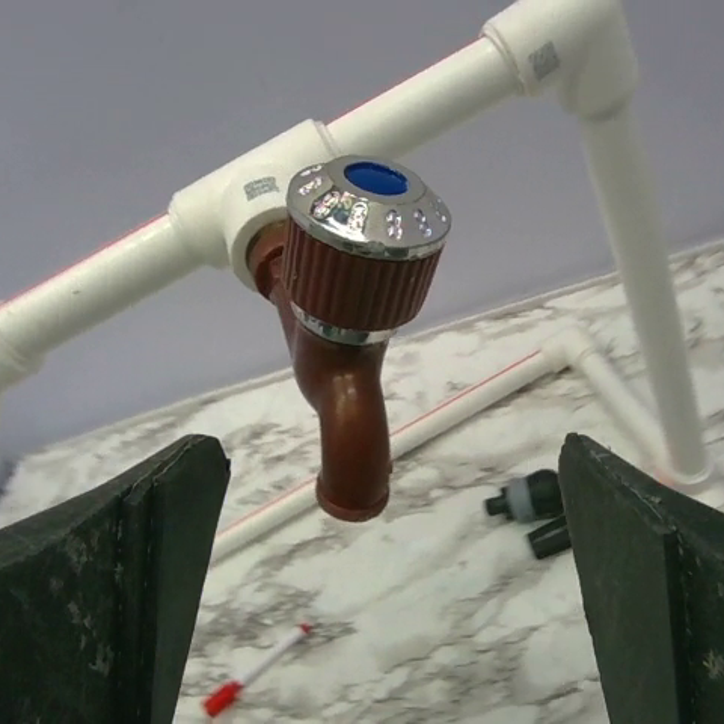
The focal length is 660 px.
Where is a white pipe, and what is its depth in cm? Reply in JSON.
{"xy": [463, 83], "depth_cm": 23.9}
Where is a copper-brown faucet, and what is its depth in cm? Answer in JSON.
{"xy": [344, 260], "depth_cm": 13.9}
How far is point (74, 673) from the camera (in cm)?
8.4
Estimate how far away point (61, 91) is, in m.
0.556
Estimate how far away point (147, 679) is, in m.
0.106
